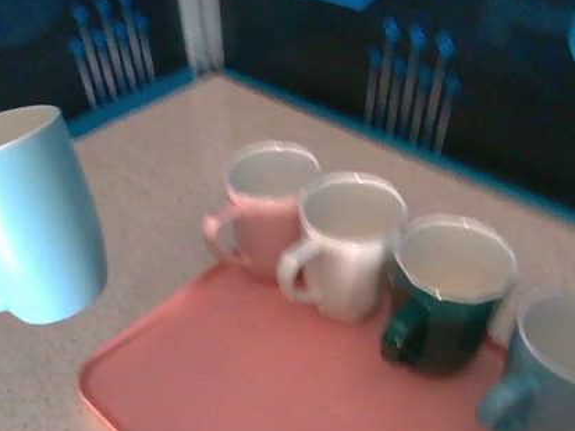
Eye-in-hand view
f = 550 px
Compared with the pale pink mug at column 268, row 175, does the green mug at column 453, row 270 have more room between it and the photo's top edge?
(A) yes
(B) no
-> A
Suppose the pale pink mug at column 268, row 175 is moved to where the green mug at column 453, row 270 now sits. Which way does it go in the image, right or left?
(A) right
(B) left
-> A
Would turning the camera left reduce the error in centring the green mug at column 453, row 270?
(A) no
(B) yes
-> A
